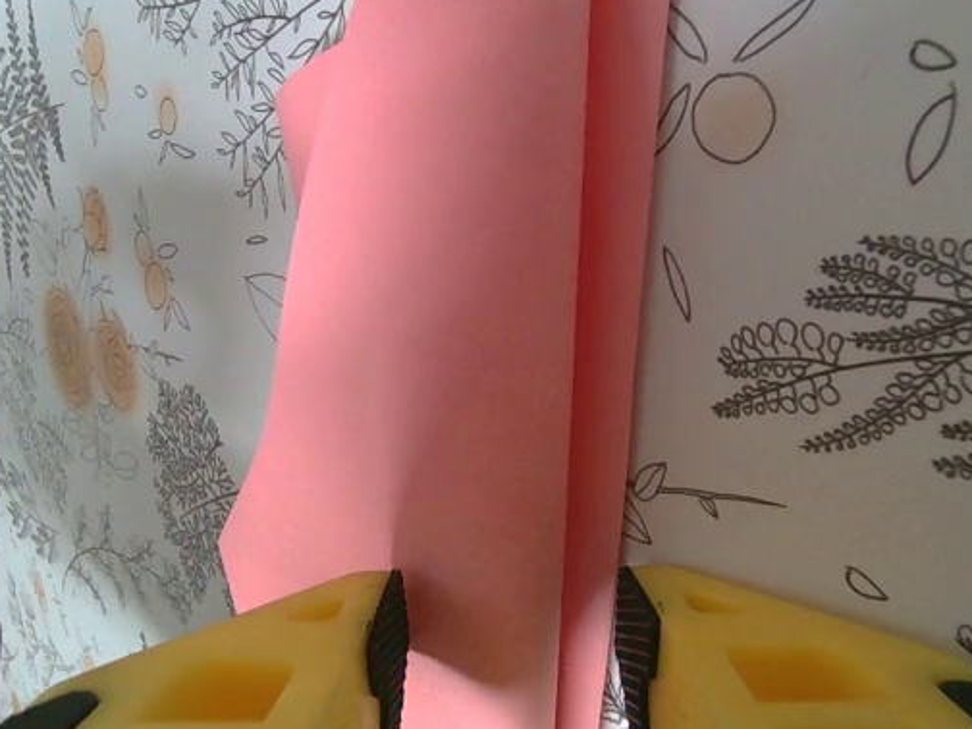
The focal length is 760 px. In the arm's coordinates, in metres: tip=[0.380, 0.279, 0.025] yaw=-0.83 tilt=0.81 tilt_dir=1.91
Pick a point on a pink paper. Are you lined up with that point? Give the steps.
Pink paper: at (411, 456)
Spot straight below the gripper: (526, 596)
Error right in the picture ~ -0.018 m
Error up in the picture ~ 0.015 m
Picture right, in the arm's axes = (cos(yaw), sin(yaw)) = (cos(-0.83), sin(-0.83)) = (0.675, -0.738)
Picture up, in the arm's axes = (-sin(yaw), cos(yaw)) = (0.738, 0.675)
Move = error right * picture right + error up * picture up = -0.018 * (0.675, -0.738) + 0.015 * (0.738, 0.675) = (-0.001, 0.023) m
New position = tip + move = (0.380, 0.279) + (-0.001, 0.023) = (0.379, 0.302) m
Distance to move = sqrt((-0.001)**2 + 0.023**2) = 0.023 m
Lined up (within 0.02 m)? 0.023 >= 0.02, so no
